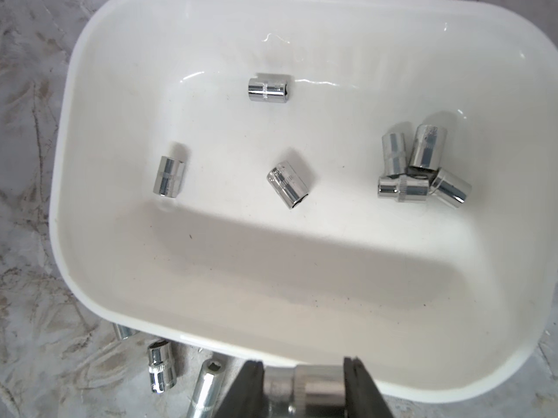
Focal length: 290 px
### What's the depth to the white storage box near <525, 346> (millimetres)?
115 millimetres

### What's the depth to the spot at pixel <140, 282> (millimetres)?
188 millimetres

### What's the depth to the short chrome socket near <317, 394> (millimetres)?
78 millimetres

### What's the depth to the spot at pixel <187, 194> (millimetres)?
222 millimetres

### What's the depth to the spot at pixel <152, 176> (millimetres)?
229 millimetres

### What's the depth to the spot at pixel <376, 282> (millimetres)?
188 millimetres

